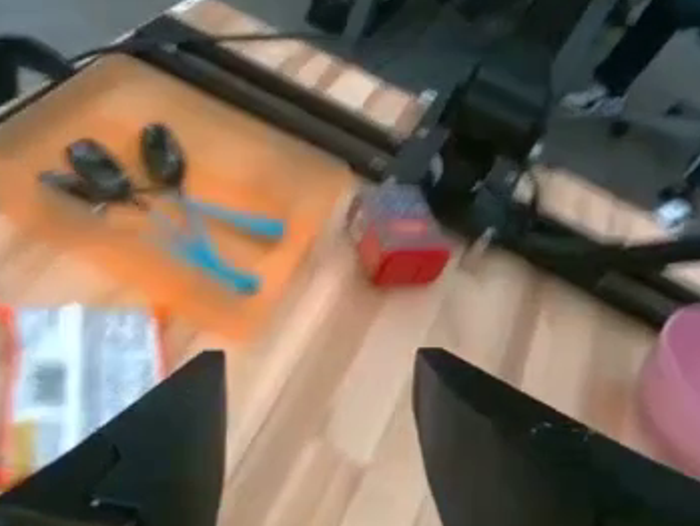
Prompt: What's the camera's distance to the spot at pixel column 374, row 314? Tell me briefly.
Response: Approximately 56.9 centimeters.

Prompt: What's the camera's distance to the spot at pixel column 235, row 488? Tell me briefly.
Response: Approximately 42.4 centimeters.

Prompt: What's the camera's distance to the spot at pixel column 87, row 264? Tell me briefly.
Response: Approximately 50.0 centimeters.

